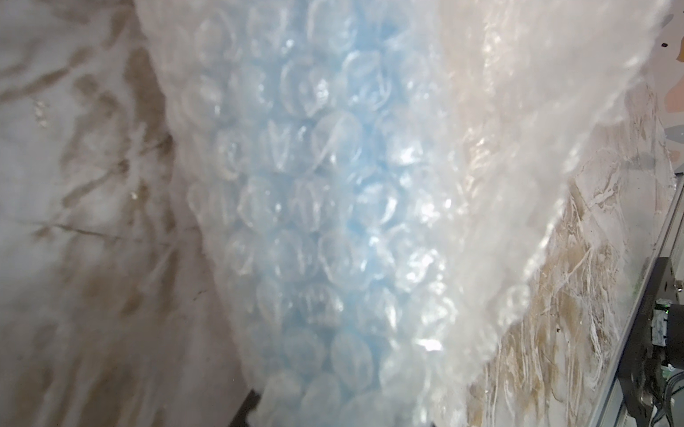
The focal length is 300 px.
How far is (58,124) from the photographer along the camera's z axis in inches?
2.97

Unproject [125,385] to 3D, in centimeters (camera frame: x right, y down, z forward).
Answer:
(-5.9, 4.4, 8.0)

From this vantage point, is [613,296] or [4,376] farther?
[613,296]

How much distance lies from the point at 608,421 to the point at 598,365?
0.168ft

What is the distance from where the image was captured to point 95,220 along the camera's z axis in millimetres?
78

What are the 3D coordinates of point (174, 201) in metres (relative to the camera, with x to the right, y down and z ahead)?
(-0.051, -0.003, 0.089)

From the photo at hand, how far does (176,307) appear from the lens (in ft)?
0.287

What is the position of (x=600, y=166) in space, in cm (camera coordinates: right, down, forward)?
(25.1, -4.3, 29.3)

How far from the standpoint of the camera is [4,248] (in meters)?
0.069

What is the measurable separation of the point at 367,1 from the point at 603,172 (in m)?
0.351

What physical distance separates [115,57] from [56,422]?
0.090 meters

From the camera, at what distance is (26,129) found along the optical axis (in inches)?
2.85

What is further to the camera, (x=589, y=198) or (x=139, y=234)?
(x=589, y=198)

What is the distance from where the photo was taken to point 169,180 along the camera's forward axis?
0.089 meters

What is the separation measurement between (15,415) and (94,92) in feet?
0.251

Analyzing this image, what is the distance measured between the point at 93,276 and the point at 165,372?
1.26 inches

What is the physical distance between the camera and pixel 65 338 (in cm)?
7.4

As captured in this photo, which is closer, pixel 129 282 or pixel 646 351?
pixel 129 282

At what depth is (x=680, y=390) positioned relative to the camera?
0.320m

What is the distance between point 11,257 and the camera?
2.74 inches

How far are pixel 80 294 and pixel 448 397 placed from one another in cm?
15.7
